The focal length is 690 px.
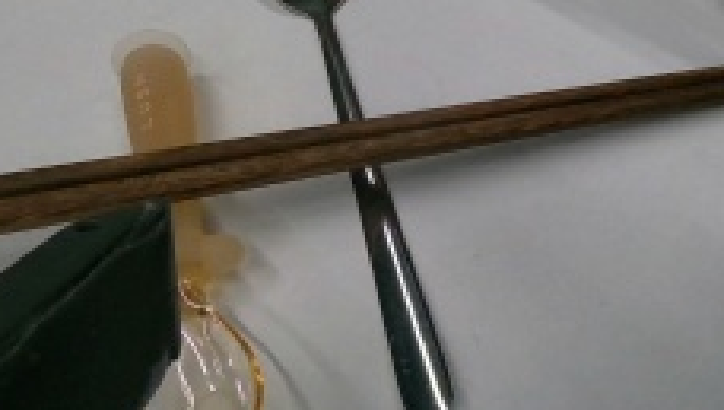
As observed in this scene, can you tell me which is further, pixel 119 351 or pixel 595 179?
pixel 595 179

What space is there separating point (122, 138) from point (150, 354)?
0.404 feet

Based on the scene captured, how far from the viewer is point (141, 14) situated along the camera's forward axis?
0.230 meters

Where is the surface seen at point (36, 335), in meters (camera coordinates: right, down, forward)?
(-0.029, 0.011, 0.065)

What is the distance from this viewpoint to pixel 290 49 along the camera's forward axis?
206 millimetres

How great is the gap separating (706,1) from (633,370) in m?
0.118

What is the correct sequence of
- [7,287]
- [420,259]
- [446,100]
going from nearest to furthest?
[7,287]
[420,259]
[446,100]

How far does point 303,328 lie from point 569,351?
0.055 meters

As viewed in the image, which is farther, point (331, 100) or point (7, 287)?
point (331, 100)

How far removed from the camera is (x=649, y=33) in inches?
7.29

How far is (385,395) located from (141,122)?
93 millimetres

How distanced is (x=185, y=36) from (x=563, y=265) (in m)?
0.138

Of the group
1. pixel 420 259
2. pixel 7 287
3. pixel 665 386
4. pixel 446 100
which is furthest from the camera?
pixel 446 100

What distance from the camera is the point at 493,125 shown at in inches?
6.27

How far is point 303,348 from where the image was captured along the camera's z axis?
5.80 inches

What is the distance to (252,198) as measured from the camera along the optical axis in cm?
17.3

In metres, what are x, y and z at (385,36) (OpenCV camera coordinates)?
(0.007, -0.050, 0.203)

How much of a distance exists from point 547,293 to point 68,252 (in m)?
0.098

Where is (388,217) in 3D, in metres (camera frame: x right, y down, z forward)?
(0.007, 0.003, 0.162)

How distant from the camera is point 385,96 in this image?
0.615ft

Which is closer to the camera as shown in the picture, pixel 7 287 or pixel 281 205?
pixel 7 287

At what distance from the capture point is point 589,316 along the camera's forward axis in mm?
139

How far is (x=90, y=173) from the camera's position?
15.1 cm
